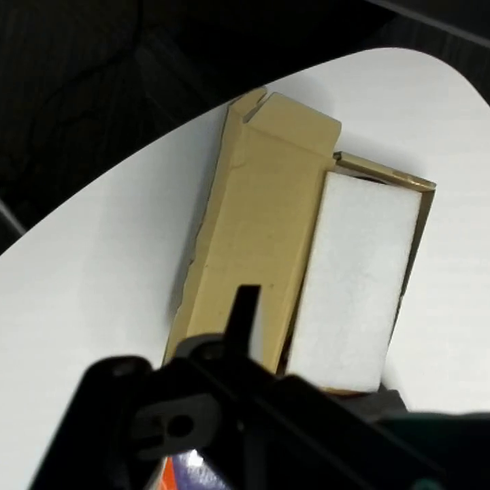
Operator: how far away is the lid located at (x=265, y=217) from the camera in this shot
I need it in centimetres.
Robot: Its depth is about 49.4 centimetres.
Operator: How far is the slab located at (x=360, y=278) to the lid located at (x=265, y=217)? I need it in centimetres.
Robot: About 12.7 centimetres.
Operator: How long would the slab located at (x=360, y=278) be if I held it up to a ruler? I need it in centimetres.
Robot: Approximately 22.8 centimetres.
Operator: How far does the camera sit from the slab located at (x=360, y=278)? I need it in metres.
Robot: Looks like 0.541 metres.
